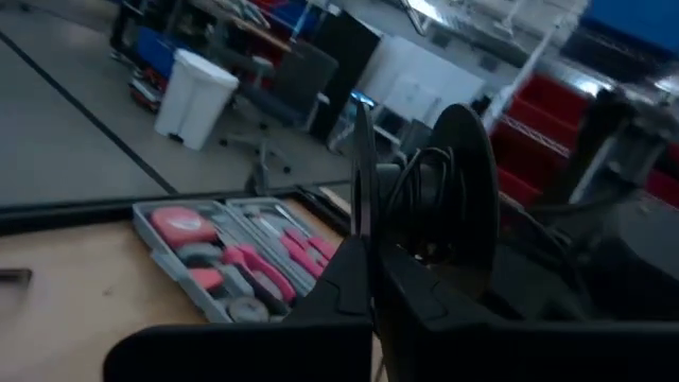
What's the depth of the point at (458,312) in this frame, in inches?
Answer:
Somewhere near 2.4in.
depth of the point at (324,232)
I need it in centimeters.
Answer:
61.1cm from the camera.
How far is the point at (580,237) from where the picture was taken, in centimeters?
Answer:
About 21.9cm from the camera.
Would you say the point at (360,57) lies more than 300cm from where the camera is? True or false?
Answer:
true
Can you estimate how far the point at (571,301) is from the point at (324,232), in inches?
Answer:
Estimated: 18.2in.
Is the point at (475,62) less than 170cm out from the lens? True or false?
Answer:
false
